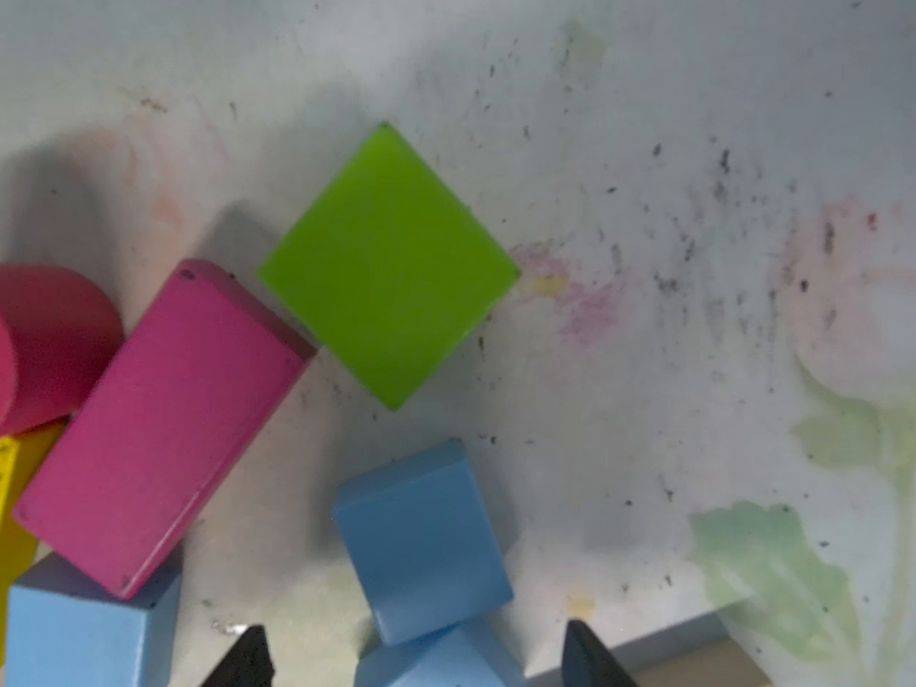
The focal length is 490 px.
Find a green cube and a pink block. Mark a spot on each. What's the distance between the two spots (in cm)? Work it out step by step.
Green cube: at (386, 268), depth: about 7.5 cm
Pink block: at (208, 363), depth: about 9.0 cm
Offset in the image plane: about 3.6 cm
Depth offset = 9.0 - 7.5 = 1.5 cm
Distance = sqrt(offset in the image plane^2 + depth offset^2) = sqrt(3.6^2 + 1.5^2) = 3.9 cm
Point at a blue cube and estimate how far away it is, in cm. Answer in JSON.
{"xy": [89, 645], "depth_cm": 9.9}
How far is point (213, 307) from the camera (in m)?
0.089
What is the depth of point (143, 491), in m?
0.094
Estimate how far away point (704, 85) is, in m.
0.098
